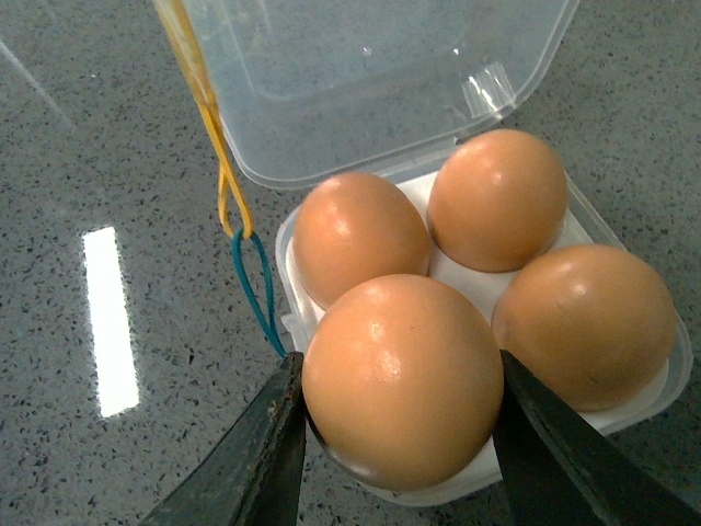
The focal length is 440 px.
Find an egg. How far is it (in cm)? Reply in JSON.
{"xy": [402, 378], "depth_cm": 7.5}
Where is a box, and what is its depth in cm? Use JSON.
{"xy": [664, 393], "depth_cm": 10.9}
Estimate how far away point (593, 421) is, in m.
0.109
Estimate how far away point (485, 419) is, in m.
0.078
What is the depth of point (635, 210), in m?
0.175
